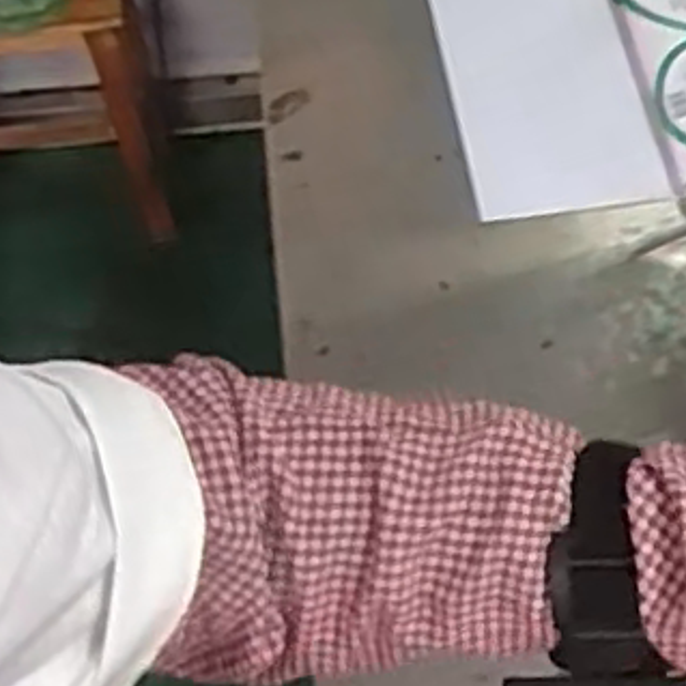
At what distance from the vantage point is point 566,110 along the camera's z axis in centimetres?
123.5

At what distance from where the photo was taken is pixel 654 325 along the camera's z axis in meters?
0.95

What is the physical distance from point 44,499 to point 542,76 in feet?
3.27

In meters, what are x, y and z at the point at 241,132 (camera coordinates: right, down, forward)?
(-0.152, -0.323, 1.944)

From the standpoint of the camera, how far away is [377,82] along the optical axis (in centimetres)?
118.6

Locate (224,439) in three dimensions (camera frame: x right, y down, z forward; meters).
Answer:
(-0.038, 0.032, 0.414)

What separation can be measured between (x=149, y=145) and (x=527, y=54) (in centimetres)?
84.6

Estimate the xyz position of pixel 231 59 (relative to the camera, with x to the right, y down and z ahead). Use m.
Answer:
(-0.166, -0.430, 1.921)

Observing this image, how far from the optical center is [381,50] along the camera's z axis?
122.9 cm

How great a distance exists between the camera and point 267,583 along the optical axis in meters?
0.42

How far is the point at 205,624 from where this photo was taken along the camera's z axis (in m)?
0.42

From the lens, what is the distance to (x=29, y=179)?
6.623 feet

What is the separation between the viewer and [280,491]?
0.41 meters

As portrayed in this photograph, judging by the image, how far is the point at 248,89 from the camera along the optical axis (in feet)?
6.40

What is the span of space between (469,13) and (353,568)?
3.181ft
